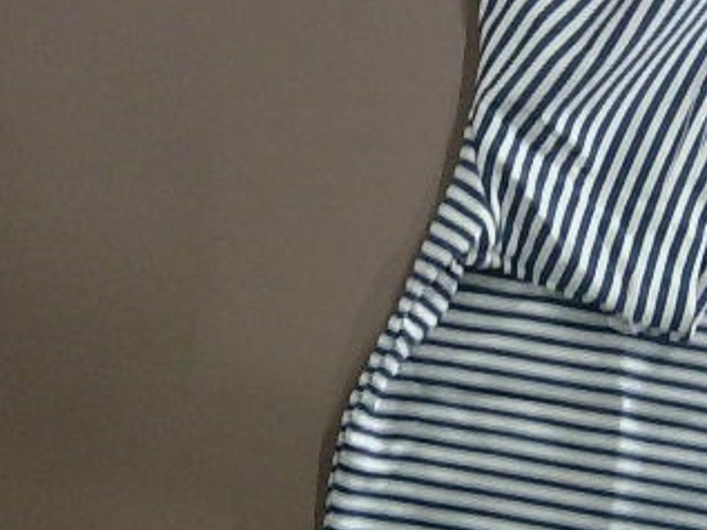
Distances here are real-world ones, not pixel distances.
- pixel (199, 455) / pixel (255, 105) distance: 11.3 centimetres
- distance from pixel (647, 272) to pixel (659, 54): 7.3 centimetres
- true distance pixel (688, 199) to pixel (72, 254): 19.5 centimetres
- pixel (284, 248) depth: 33.0 centimetres
- pixel (647, 272) depth value: 32.1 centimetres
